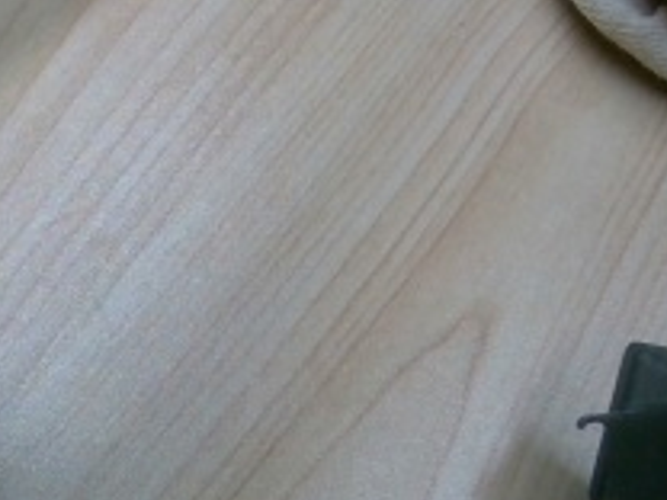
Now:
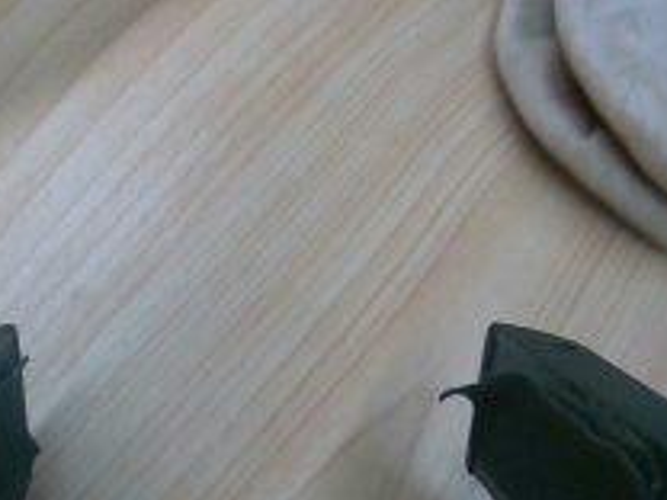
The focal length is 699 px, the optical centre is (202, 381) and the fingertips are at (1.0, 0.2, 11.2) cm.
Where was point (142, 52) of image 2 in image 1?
out of view
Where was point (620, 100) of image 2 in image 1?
out of view
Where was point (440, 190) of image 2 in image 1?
[487, 91]
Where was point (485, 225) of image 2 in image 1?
[541, 125]
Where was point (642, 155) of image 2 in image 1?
out of view
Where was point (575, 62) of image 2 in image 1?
out of view
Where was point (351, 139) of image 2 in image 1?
[383, 46]
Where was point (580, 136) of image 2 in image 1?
[642, 15]
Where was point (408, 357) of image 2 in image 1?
[461, 276]
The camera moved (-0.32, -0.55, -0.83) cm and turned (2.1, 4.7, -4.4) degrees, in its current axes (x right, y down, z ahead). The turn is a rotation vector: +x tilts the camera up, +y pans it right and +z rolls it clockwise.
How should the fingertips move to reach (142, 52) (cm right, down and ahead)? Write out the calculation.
In image 1: out of view, so can't triangulate
Depth ≈ 14.5 cm
Right of the camera = (x - centre x) * depth / focal length = (142 - 202) * 14.5 / 699 = -1.2 cm
Down from the camera = (y - centre y) * depth / focal length = (52 - 381) * 14.5 / 699 = -6.8 cm
From the fingertips = (right, down, depth) - fingertips = (-1.2, -6.8, 14.5) - (1.0, 0.2, 11.2) = (-2.2, -7.0, 3.3) cm
Between the fingers? no
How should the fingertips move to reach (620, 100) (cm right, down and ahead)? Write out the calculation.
In image 1: out of view, so can't triangulate
Depth ≈ 13.6 cm
Right of the camera = (x - centre x) * depth / focal length = (620 - 202) * 13.6 / 699 = 8.1 cm
Down from the camera = (y - centre y) * depth / focal length = (100 - 381) * 13.6 / 699 = -5.5 cm
From the fingertips = (right, down, depth) - fingertips = (8.1, -5.5, 13.6) - (1.0, 0.2, 11.2) = (7.1, -5.7, 2.4) cm
Between the fingers? no
